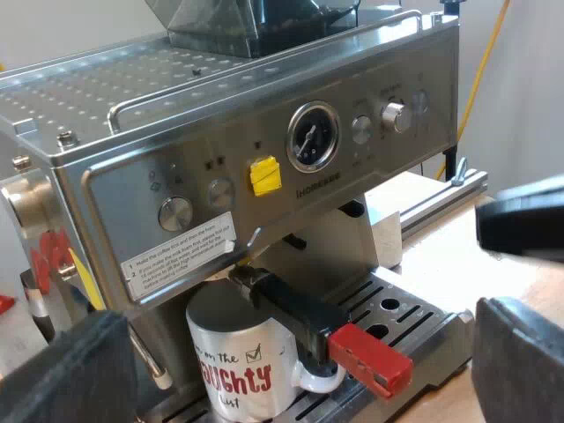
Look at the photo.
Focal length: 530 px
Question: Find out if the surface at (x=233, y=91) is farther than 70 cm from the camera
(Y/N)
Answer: N

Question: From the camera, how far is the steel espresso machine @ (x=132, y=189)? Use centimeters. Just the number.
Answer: 26.7

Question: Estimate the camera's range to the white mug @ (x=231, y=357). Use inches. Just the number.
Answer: 15.7

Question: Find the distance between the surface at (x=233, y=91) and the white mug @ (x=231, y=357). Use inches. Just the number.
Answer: 7.9

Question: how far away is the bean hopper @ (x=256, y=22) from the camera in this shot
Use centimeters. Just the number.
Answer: 36.3

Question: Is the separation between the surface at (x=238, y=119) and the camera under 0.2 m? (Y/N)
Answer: N

